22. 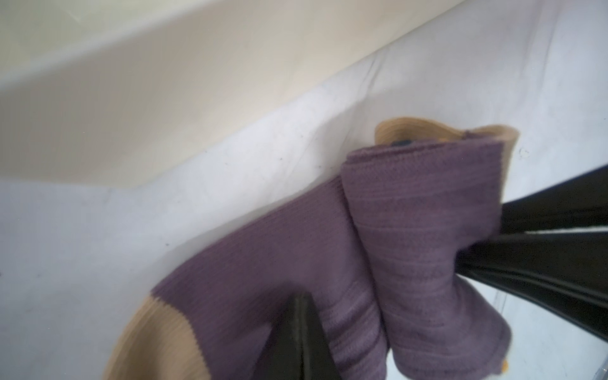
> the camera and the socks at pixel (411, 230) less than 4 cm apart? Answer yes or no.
no
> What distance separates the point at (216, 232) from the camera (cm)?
approx. 9.1 cm
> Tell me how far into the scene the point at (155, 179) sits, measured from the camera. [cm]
approx. 8.6 cm
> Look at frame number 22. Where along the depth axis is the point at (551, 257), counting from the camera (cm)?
approx. 6.2 cm
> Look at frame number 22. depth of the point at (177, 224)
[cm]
approx. 8.7 cm
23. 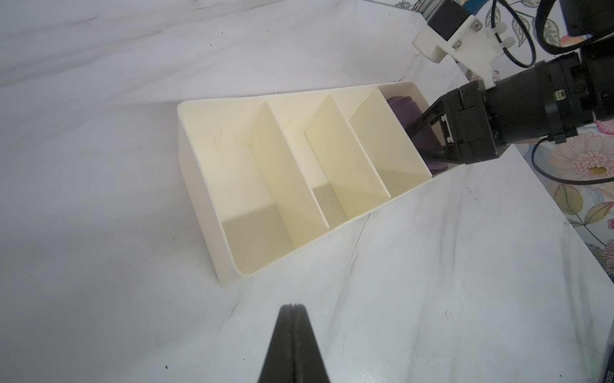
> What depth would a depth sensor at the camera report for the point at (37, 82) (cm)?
approx. 18.2 cm
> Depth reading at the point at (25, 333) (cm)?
approx. 13.3 cm
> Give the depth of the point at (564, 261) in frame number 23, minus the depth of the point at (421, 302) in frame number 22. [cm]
36.5 cm
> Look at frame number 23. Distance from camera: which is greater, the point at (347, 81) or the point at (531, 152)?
the point at (531, 152)
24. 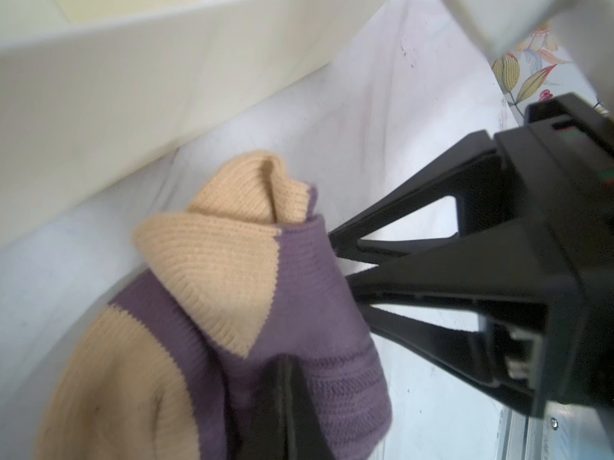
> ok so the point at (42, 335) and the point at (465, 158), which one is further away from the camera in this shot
the point at (465, 158)
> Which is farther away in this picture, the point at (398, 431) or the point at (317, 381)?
the point at (398, 431)
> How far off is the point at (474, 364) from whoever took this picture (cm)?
approx. 10.2 cm
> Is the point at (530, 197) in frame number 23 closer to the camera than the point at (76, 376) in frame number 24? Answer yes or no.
no
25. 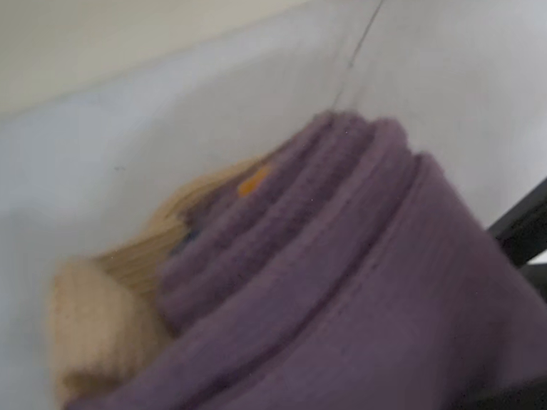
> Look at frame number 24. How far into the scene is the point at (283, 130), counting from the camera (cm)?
approx. 14.6 cm
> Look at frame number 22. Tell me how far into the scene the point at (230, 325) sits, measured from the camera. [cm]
approx. 8.4 cm
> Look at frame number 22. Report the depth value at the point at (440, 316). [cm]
approx. 7.8 cm
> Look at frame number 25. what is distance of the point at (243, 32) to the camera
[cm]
approx. 12.1 cm
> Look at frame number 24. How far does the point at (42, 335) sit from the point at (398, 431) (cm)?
approx. 17.4 cm
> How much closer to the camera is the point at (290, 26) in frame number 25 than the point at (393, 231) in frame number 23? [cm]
16.9 cm
